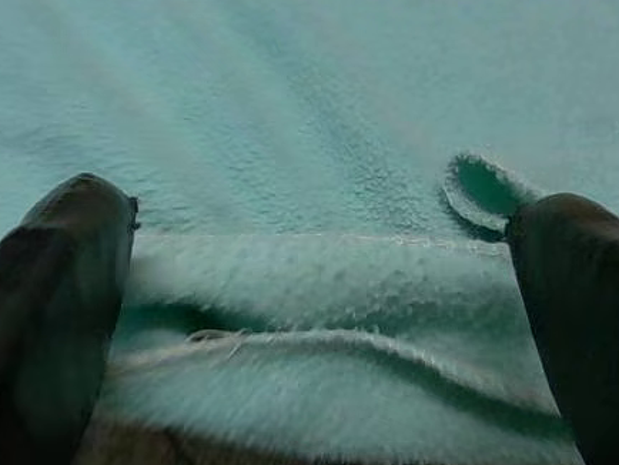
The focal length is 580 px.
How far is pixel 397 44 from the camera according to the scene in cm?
21.3

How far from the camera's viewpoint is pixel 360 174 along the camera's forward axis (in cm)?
16.2

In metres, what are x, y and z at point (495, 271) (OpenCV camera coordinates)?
(0.035, 0.007, 0.112)

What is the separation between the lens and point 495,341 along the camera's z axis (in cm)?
11.3

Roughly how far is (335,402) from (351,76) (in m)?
0.121

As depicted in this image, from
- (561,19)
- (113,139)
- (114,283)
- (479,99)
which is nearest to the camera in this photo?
(114,283)

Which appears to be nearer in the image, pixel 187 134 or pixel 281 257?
pixel 281 257

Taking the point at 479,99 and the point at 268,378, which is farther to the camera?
the point at 479,99

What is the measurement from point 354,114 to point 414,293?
0.084 meters

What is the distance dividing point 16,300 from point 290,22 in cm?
17.8

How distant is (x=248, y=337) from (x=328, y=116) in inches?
3.54

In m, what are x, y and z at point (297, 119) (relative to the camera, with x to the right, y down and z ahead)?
(-0.004, -0.035, 0.176)

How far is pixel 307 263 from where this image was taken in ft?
0.374

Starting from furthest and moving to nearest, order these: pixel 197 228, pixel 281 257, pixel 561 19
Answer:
pixel 561 19
pixel 197 228
pixel 281 257

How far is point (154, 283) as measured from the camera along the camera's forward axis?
0.358 ft

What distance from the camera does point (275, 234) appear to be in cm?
13.8

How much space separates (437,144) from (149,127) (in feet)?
0.288

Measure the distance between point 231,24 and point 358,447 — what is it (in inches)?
6.21

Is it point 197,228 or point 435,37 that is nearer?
point 197,228

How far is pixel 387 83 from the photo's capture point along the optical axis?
0.639 feet

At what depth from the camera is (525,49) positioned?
227 mm

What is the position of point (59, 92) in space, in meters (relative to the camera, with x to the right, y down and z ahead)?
(-0.080, -0.044, 0.177)

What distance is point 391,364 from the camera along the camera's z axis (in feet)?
0.363
